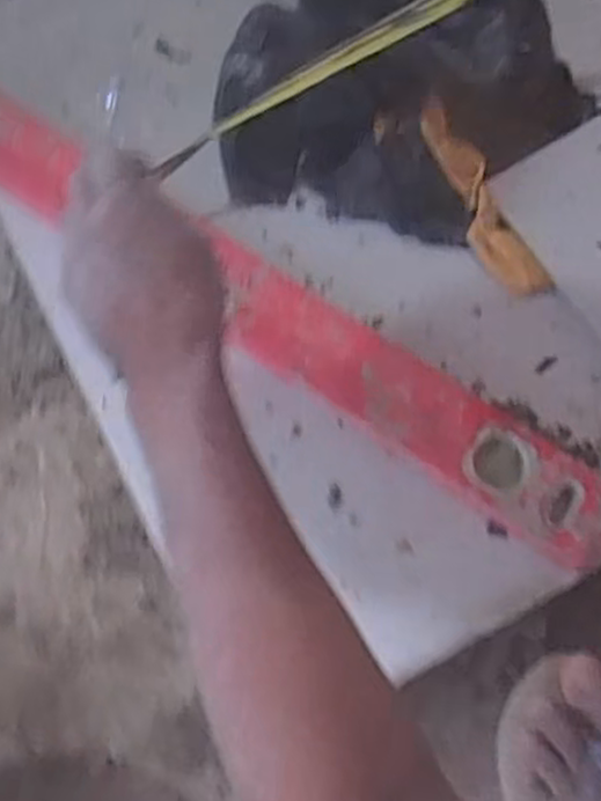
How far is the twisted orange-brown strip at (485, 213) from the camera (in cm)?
62.0
